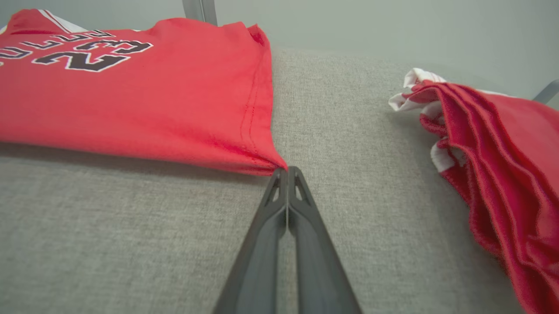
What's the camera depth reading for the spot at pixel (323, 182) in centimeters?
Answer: 12.5 cm
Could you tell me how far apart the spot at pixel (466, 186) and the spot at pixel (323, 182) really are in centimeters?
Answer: 8.6 cm
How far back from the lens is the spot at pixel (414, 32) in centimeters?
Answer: 51.9 cm
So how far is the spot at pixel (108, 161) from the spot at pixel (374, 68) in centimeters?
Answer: 25.1 cm
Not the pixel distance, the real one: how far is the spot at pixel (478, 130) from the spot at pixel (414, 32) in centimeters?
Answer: 56.8 cm
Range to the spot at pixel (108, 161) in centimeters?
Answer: 12.2 cm
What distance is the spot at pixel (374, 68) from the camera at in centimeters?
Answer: 23.3 cm
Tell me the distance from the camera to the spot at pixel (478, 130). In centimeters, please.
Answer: 9.6 cm
